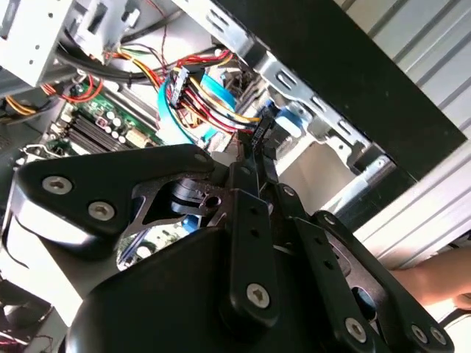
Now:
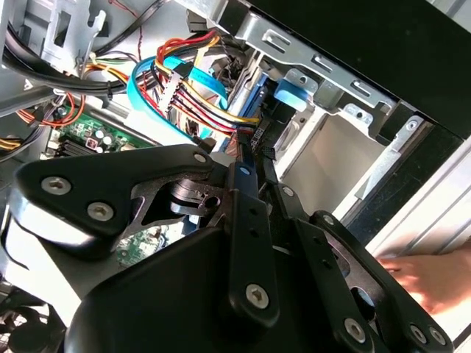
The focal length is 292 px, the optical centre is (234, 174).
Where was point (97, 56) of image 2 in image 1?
[122, 46]
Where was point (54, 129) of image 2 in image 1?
[68, 102]
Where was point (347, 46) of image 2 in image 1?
[339, 95]
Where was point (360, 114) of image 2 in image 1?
[341, 146]
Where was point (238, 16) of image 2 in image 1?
[258, 55]
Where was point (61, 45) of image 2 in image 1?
[93, 32]
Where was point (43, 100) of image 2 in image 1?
[65, 77]
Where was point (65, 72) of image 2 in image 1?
[90, 55]
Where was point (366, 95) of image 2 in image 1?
[348, 133]
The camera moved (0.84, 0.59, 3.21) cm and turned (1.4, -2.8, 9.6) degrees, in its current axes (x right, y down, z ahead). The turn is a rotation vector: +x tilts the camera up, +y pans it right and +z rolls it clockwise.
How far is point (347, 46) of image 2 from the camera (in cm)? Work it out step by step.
Match in image 1: (339, 95)
Lens distortion: small
Corrected for the turn = (339, 95) rotated by (-1.4, 2.8, -9.6) degrees = (340, 84)
Shift in y = 84 - 46 = 38 px
Pixels from centre = 84 - 174 = -90 px
Depth = (focal length · move down - pixels from centre · move ahead) / shift = (292 · 0.59 - (-90) · 3.21) / 38 = (172.28 - (-288.9)) / 38 = 461.18 / 38 = 12.1 cm
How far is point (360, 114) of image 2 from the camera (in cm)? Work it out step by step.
Match in image 1: (341, 146)
Lens distortion: small
Corrected for the turn = (341, 146) rotated by (-1.4, 2.8, -9.6) degrees = (351, 134)
Shift in y = 134 - 114 = 20 px
Pixels from centre = 134 - 174 = -40 px
Depth = (focal length · move down - pixels from centre · move ahead) / shift = (292 · 0.59 - (-40) · 3.21) / 20 = (172.28 - (-128.4)) / 20 = 300.68 / 20 = 15.0 cm
